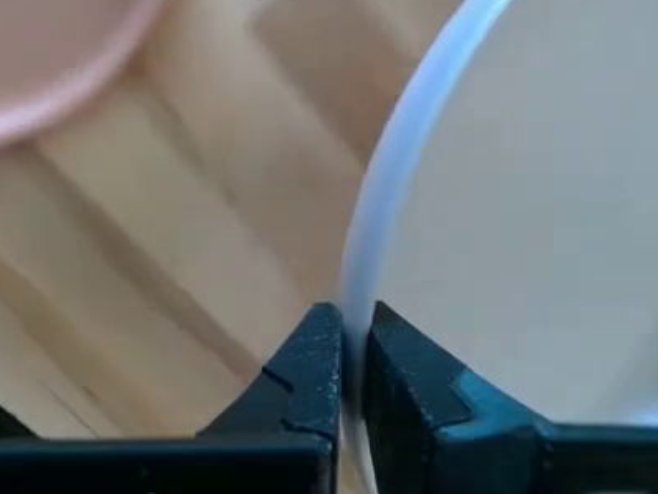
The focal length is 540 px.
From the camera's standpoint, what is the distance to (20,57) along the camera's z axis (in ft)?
0.604

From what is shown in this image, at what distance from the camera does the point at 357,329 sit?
92 mm

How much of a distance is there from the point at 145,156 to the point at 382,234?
0.139 metres

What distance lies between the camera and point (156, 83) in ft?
0.643

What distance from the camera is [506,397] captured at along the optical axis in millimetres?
69

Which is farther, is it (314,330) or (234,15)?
(234,15)

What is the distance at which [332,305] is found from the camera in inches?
4.05

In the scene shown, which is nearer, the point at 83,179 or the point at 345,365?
the point at 345,365

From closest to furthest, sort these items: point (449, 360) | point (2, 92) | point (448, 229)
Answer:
point (449, 360) < point (448, 229) < point (2, 92)

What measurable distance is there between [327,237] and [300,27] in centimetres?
8.3

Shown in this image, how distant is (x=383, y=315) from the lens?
0.315 feet

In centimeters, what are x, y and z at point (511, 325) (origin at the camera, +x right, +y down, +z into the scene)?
(4.8, 2.1, 14.5)

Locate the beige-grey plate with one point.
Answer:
(554, 184)

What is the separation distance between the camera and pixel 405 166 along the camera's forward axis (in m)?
0.094

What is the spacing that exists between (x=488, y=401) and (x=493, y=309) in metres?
0.076

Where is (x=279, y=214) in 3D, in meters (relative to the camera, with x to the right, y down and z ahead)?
(-0.020, -0.013, 0.217)

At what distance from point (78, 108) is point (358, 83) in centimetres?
10.7

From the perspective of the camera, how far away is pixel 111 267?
0.700ft
